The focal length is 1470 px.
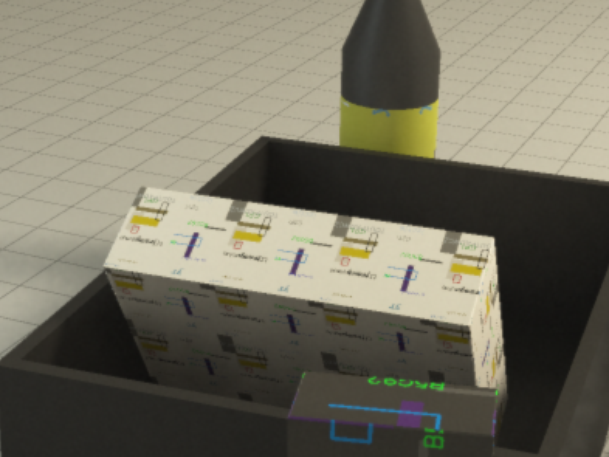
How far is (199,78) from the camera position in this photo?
1.683m

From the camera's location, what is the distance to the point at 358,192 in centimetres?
111.6

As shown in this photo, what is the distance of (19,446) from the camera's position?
80.2 cm

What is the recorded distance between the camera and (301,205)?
1.136m

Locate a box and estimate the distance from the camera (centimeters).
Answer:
[302, 298], 80.1 centimeters

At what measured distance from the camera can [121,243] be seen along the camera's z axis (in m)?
0.845

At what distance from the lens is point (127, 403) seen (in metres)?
0.768

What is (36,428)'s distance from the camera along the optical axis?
794 millimetres

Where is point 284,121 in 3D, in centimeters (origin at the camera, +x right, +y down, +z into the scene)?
(-2.1, -11.2, 154.5)

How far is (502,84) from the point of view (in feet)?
5.522
